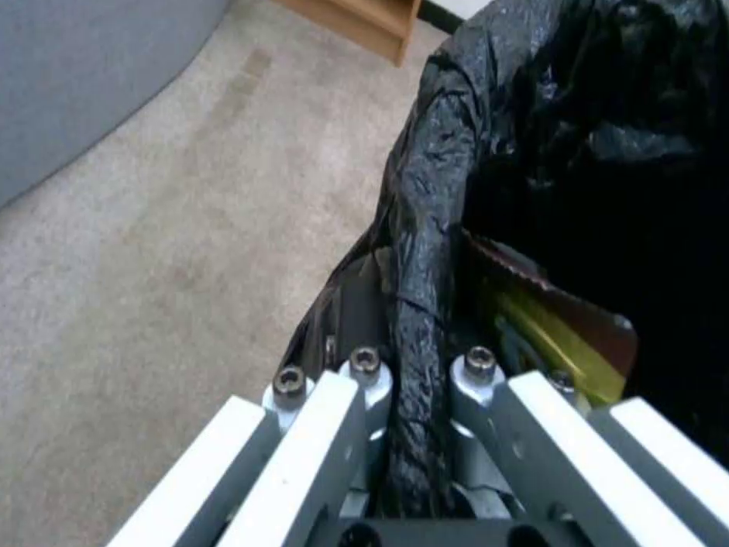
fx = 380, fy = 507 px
The distance between the lens and pixel (280, 101) is 0.722 m.
The distance between the lens and pixel (115, 275) is 0.438 m.
From the lens, pixel (111, 198) is about 0.490 m away.
The estimated depth of pixel (28, 74) from the camera is 0.406 m.
Measured from the camera, pixel (151, 45) is 0.567 m away.
In this image, the depth of pixel (180, 36) is roughly 0.632 m.
Pixel (207, 297) lies at roughly 0.463 m from the camera.
A string stretched from pixel (151, 45) to pixel (180, 36) would measure 0.077 m.
